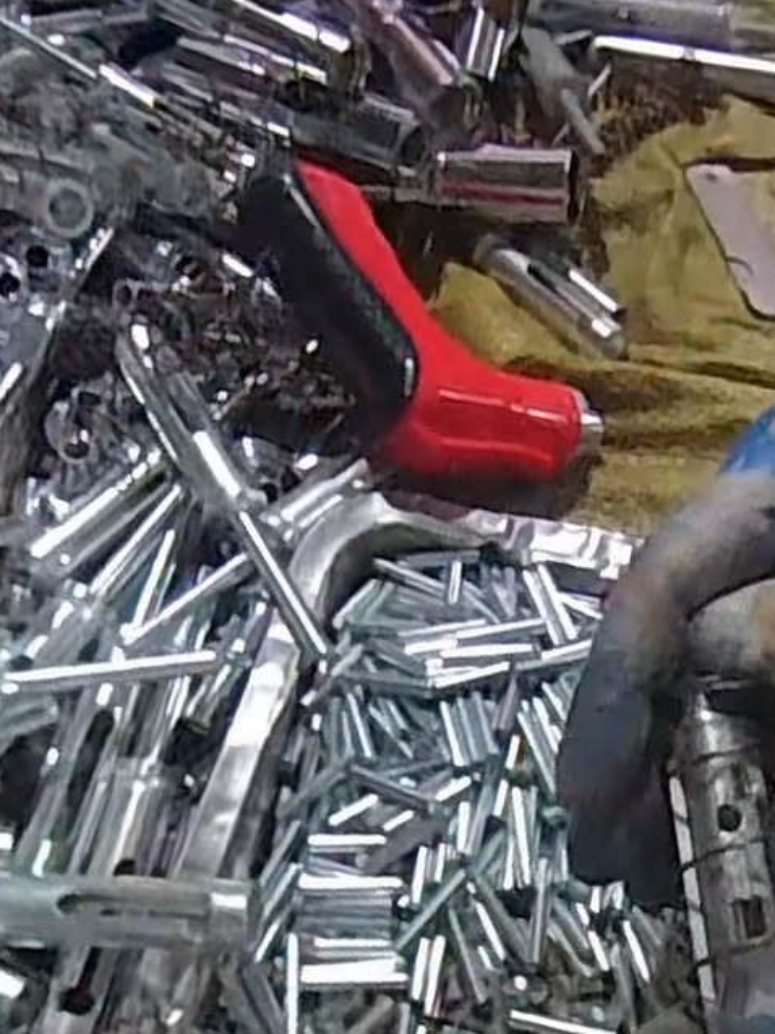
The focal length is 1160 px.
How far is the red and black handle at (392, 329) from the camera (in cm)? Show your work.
Edges: (239, 199), (551, 489)
Real span ≈ 13.7 cm
Span in the image = √((551 − 239)² + (489 − 199)²) = 426 px
Depth = focal length × real span ÷ span in the image = 1160 × 13.7 ÷ 426 = 37.3 cm
